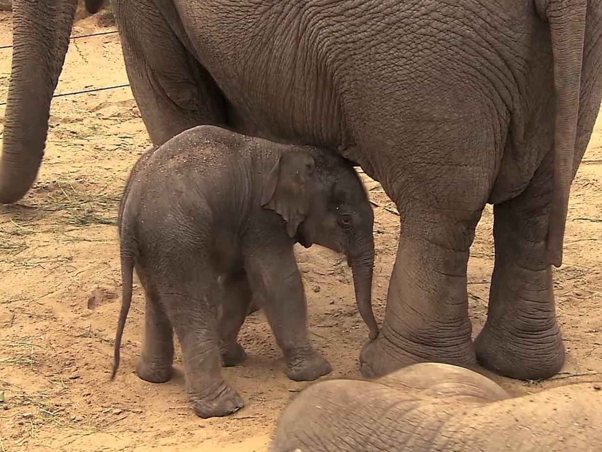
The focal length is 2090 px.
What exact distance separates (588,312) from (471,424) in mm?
4493

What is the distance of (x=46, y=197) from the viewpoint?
38.1 ft

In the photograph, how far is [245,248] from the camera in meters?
7.34

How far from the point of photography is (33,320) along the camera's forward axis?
8674mm

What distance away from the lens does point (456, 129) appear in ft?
20.9

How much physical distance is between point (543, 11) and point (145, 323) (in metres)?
2.23

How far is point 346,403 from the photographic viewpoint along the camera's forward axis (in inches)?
196

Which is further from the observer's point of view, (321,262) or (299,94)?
(321,262)

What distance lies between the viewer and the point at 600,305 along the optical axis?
892 centimetres

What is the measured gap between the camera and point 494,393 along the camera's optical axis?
5422 mm

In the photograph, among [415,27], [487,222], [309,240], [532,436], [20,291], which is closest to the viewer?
[532,436]

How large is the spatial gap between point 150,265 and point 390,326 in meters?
0.89

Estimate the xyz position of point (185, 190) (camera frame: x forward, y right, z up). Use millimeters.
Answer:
(6919, -382, 118)

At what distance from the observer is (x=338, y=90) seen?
6.67 m

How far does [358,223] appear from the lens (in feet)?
24.2

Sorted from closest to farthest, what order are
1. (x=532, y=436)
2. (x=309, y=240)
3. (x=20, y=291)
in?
(x=532, y=436)
(x=309, y=240)
(x=20, y=291)

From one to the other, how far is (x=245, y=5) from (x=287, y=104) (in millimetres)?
480

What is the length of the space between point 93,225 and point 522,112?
472 centimetres

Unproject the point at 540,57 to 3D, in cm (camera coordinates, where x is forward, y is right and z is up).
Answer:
(636, 73, 51)

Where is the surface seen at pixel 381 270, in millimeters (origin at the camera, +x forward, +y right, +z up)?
(9755, 374, -206)

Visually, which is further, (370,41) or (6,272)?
(6,272)

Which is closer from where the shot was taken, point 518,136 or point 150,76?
point 518,136

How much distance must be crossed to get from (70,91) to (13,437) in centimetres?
870
